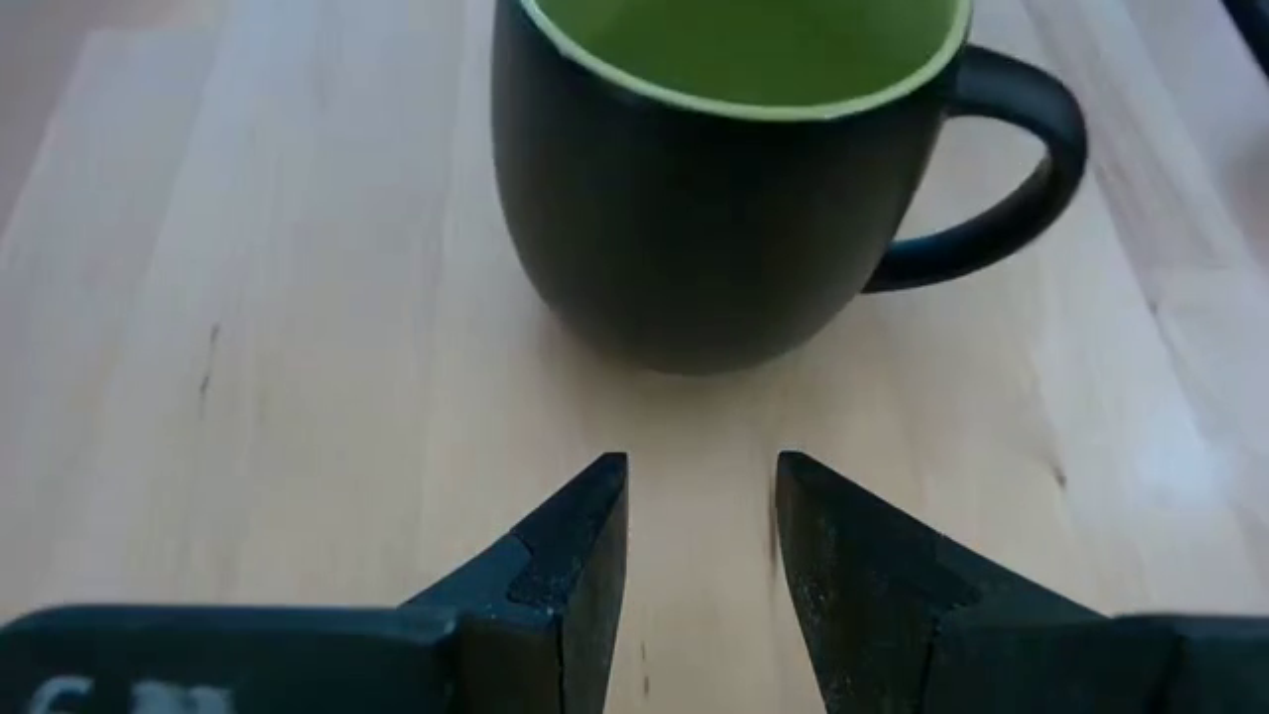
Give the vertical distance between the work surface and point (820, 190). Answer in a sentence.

Point (820, 190) is 9.0 cm above the work surface.

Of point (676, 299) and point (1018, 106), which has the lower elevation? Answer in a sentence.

The one that's lower is point (676, 299).

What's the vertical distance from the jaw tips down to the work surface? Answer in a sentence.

The tool tip's height over the work surface is 7.1 cm.

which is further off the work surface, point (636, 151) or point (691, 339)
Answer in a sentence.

Of point (636, 151) and point (691, 339), point (636, 151) is higher.

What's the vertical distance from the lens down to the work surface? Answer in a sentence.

The camera is 17.8 cm above the work surface.

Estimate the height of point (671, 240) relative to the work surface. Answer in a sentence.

Point (671, 240) is 7.8 cm above the work surface.

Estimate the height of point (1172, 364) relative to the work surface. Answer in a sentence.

Point (1172, 364) is 0.0 cm above the work surface.

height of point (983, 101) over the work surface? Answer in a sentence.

Measured up from the work surface, point (983, 101) is at 8.7 cm.

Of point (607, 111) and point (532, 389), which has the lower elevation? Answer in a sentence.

Of point (607, 111) and point (532, 389), point (532, 389) is lower.

